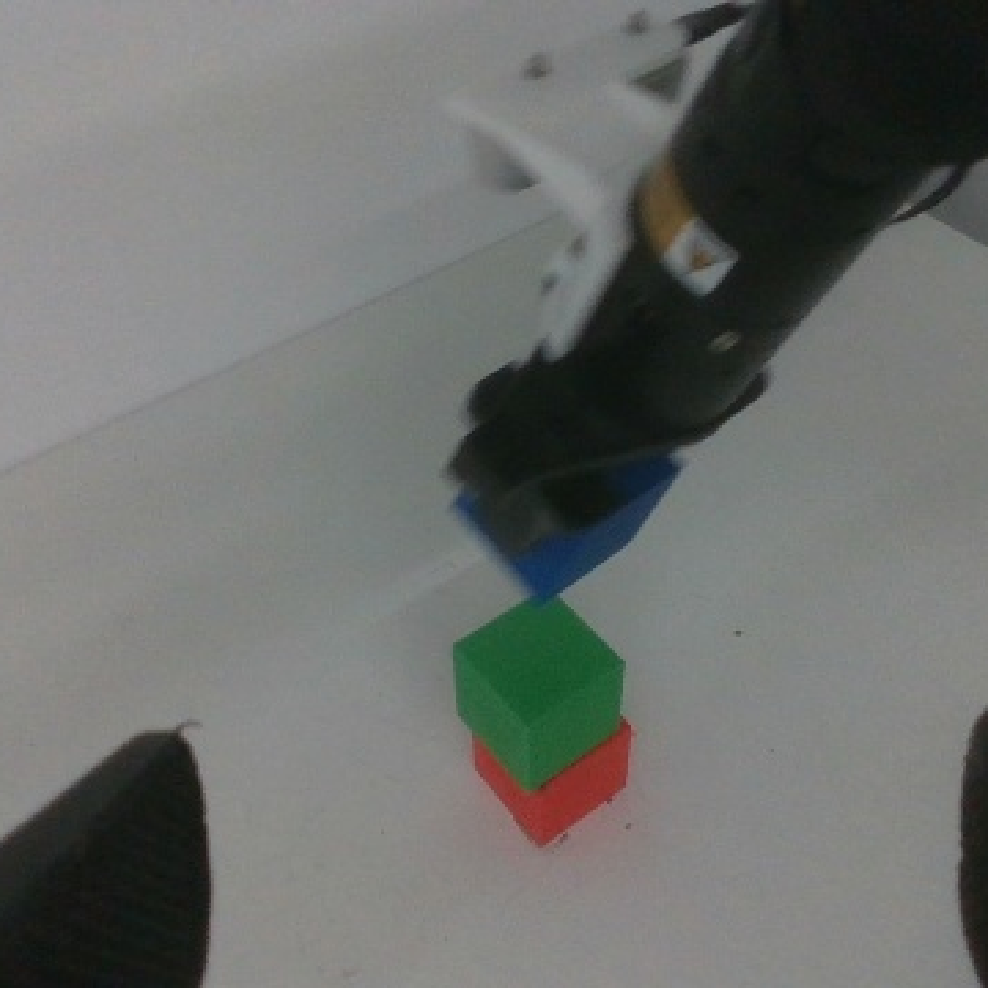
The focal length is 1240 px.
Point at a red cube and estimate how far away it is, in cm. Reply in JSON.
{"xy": [550, 808], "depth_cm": 53.4}
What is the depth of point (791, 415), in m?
0.746
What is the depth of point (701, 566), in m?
0.665
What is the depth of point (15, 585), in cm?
65.9
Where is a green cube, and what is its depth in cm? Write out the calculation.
Pixel: (536, 671)
Endpoints: (493, 620), (586, 752)
Apparent span = sqrt((586 - 493)^2 + (752 - 620)^2) = 161 px
True span: about 6.9 cm
Depth = focal length * true span / apparent span = 1240 * 6.9 / 161 = 53.1 cm
